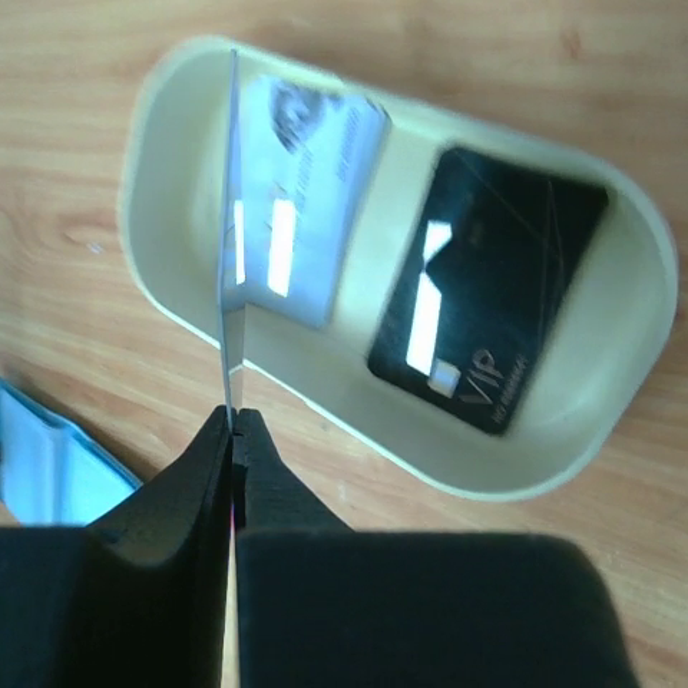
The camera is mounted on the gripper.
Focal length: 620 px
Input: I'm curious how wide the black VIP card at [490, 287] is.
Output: About 2.1 inches across.
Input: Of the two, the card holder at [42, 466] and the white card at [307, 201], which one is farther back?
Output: Probably the card holder.
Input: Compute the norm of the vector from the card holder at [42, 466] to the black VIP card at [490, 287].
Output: Roughly 11.2 inches in a straight line.
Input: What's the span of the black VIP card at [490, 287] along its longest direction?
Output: It comes to about 3.4 inches.
